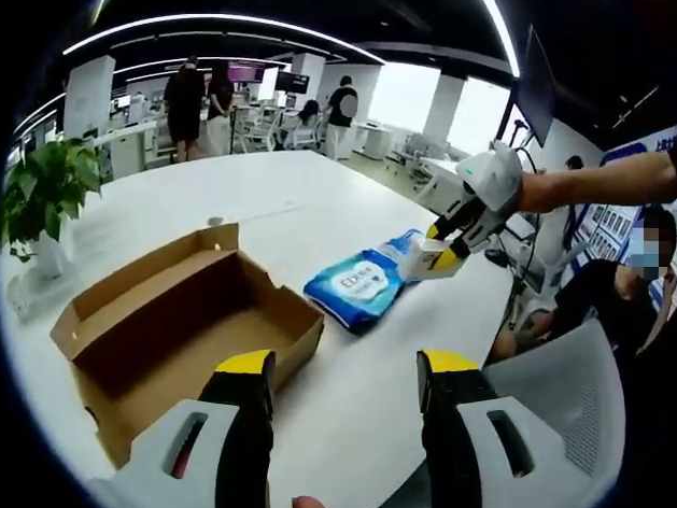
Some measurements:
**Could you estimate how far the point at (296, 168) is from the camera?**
0.890 m

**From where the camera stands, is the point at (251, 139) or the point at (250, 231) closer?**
The point at (250, 231)

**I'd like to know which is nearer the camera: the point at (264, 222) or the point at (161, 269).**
The point at (161, 269)

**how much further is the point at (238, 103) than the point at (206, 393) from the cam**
2.420 m

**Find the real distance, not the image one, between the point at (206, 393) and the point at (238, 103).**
3.538 m

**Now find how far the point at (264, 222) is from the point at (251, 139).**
2.516 m

